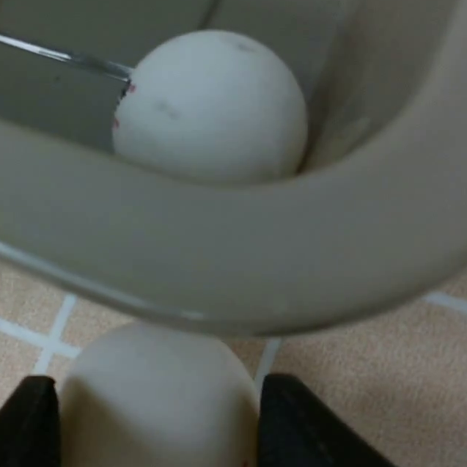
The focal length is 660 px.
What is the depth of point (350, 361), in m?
0.142
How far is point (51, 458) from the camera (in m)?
0.106
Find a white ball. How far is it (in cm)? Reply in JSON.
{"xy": [210, 114], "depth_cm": 11.6}
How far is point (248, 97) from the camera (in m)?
0.118
